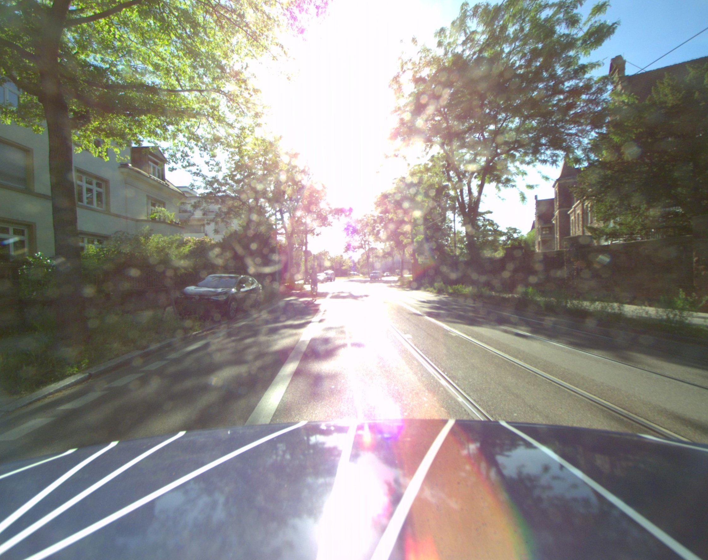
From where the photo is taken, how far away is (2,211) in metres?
11.3

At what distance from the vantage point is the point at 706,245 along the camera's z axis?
7998 millimetres

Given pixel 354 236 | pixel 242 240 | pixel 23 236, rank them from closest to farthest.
pixel 23 236, pixel 242 240, pixel 354 236

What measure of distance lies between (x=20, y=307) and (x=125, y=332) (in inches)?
128

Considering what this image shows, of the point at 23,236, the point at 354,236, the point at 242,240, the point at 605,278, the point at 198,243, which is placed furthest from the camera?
the point at 354,236

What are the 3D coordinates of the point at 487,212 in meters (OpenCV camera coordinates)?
(20.05, -10.22, 43.09)

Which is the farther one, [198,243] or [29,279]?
[198,243]

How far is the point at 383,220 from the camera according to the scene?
50347mm

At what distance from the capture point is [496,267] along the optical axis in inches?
758

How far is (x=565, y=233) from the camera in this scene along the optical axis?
54.8 metres

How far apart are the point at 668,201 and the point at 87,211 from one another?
2876cm

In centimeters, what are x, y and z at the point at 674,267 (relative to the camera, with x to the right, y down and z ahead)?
(1000, -39, 894)

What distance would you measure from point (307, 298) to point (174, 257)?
28.7 ft

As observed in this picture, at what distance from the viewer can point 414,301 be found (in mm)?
16035

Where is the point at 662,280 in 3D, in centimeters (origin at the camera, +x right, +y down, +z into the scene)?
(999, 3, 928)

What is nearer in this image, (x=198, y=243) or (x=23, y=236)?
(x=23, y=236)

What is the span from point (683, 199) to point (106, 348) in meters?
22.5

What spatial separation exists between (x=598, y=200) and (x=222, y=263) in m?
28.6

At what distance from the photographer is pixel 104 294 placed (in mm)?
9813

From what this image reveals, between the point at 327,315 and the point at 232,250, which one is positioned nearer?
the point at 327,315

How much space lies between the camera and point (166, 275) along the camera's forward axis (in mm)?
13435

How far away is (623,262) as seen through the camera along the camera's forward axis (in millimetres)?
10537

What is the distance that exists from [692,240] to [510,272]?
30.3 feet
